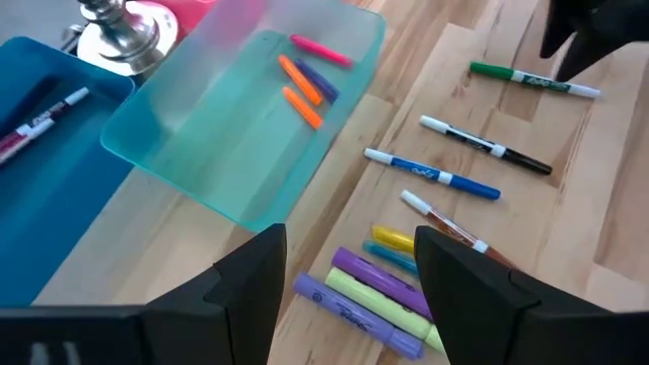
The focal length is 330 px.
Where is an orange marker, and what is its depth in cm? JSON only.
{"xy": [307, 89], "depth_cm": 37.3}
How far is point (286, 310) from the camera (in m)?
0.29
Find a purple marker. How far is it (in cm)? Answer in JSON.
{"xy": [309, 288], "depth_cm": 28.5}
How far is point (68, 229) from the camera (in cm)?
31.7
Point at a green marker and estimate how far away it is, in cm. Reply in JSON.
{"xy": [497, 71], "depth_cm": 36.9}
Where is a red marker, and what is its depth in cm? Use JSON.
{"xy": [27, 132], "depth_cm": 37.3}
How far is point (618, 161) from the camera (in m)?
0.33
